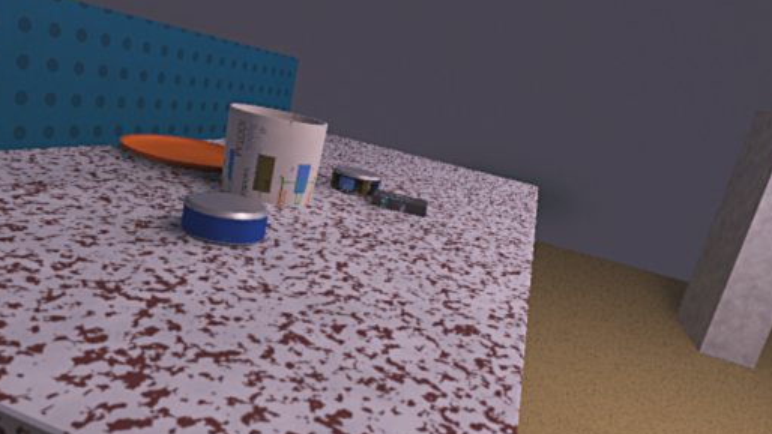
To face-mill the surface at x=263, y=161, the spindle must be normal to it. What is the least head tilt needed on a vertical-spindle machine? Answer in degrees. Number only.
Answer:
88
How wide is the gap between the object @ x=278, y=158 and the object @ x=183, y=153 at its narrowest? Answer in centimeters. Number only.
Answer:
0.7
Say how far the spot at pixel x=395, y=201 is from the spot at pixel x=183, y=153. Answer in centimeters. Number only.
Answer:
36.4
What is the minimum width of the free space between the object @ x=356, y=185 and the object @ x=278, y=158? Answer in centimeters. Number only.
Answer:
8.7
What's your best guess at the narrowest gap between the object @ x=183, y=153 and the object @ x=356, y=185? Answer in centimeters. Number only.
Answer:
11.0
